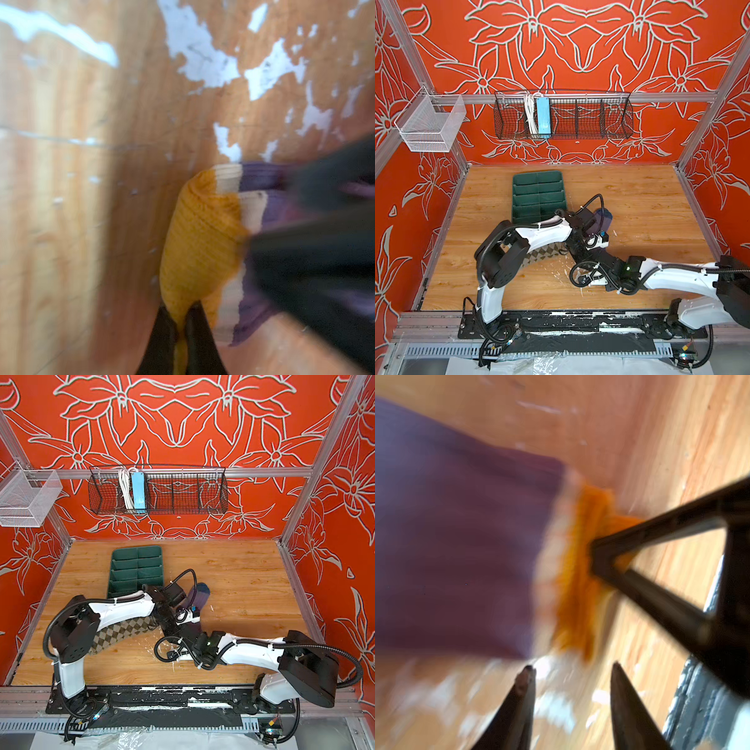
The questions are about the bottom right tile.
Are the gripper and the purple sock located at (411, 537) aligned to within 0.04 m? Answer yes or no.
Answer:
no
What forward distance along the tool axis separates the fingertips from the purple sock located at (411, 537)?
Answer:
20 mm
